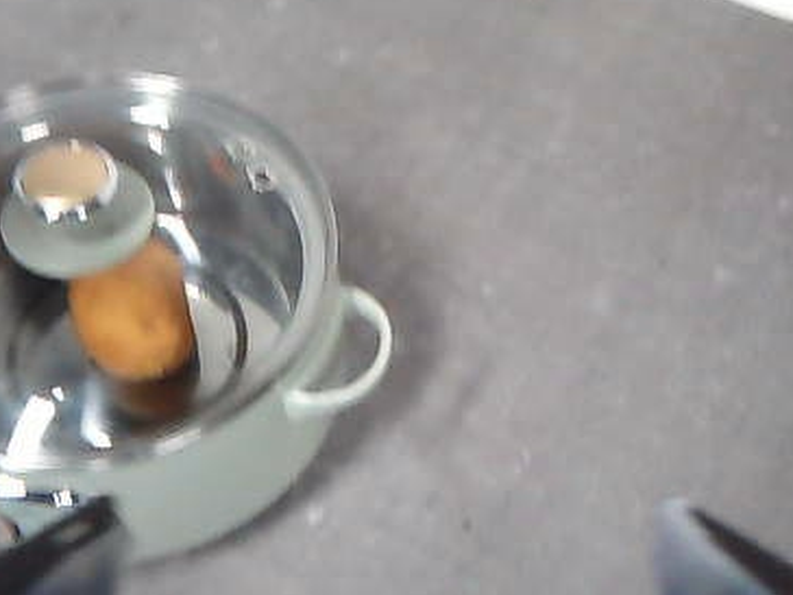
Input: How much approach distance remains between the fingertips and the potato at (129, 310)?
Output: ~0.361 metres.
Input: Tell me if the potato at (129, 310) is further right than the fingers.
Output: No.
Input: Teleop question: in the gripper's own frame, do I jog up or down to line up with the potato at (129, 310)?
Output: Down.
